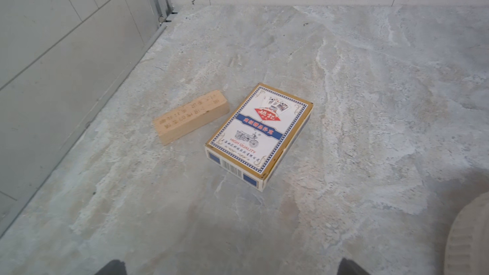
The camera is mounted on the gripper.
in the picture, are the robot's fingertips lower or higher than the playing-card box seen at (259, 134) lower
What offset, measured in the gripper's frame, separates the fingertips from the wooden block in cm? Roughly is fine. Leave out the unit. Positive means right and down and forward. -4, -1, +13
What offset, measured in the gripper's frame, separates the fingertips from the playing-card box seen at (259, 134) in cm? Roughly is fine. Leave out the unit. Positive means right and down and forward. +2, -1, +11
